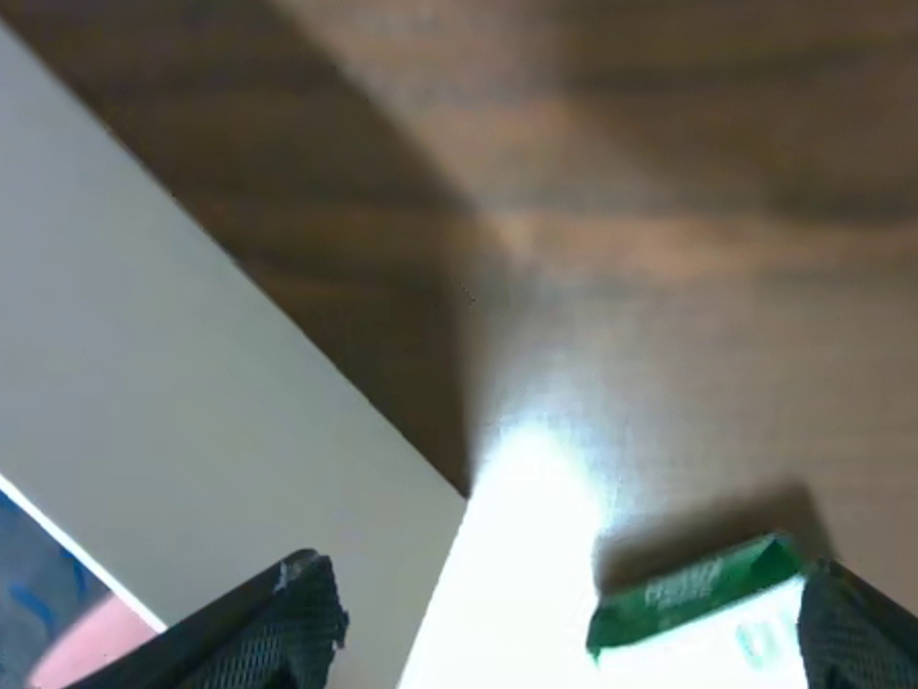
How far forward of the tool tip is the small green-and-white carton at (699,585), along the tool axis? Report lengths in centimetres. Roughly 5.6 centimetres
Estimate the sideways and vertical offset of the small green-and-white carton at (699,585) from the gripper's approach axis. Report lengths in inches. Right 1.4 inches, down 1.8 inches
